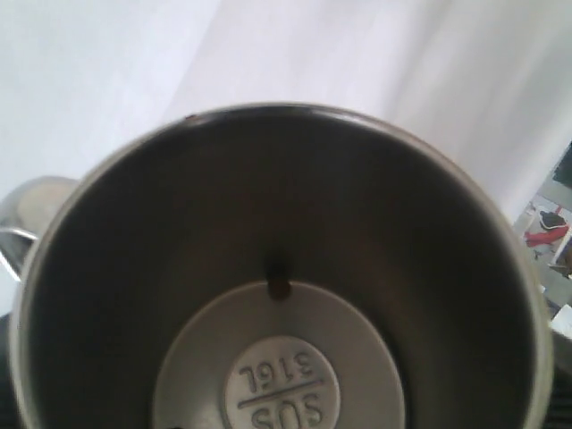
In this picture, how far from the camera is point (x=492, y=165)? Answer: Point (x=492, y=165) sits about 49.3 cm away.
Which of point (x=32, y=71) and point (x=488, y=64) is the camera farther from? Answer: That would be point (x=488, y=64).
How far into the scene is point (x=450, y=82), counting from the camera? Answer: 43.7 cm.
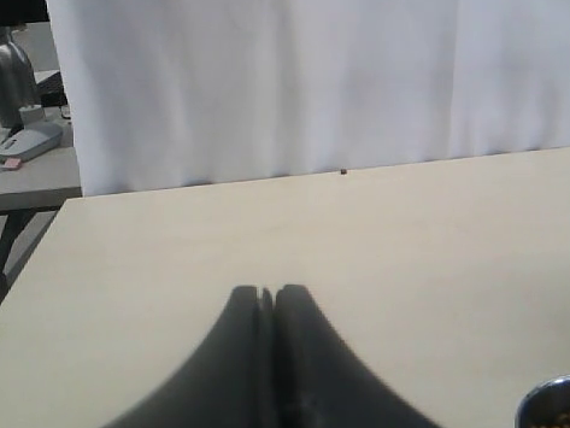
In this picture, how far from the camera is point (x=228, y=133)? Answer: Point (x=228, y=133) sits about 66.1 cm away.
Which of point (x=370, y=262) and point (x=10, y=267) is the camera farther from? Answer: That would be point (x=10, y=267).
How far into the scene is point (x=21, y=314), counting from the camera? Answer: 50.0 cm.
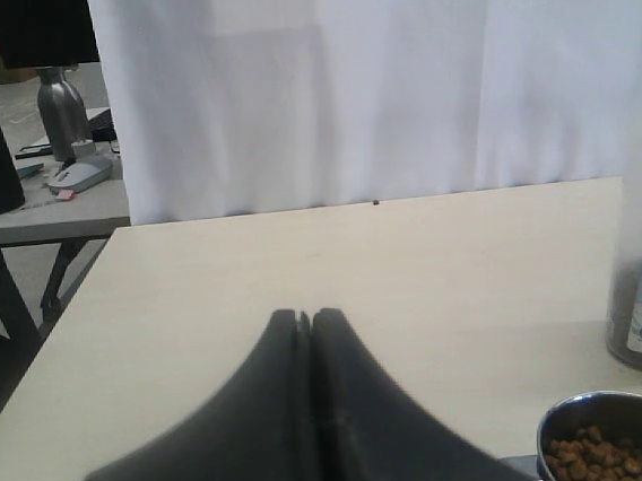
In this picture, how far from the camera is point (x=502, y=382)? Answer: Point (x=502, y=382) sits about 40.2 cm away.
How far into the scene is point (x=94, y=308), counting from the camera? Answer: 53.7 cm.
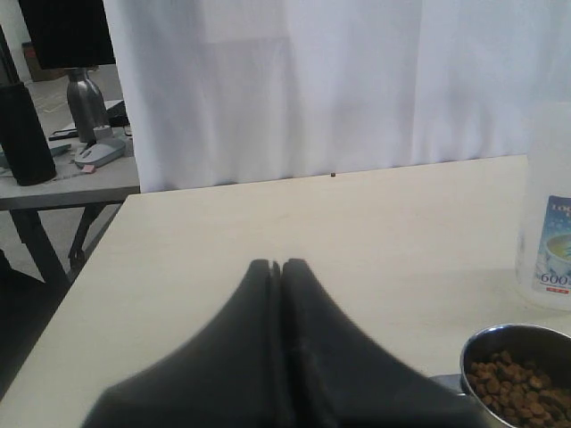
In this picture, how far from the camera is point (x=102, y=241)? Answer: Point (x=102, y=241) sits about 57.7 cm away.
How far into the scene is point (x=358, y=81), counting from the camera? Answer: 62.6 cm.
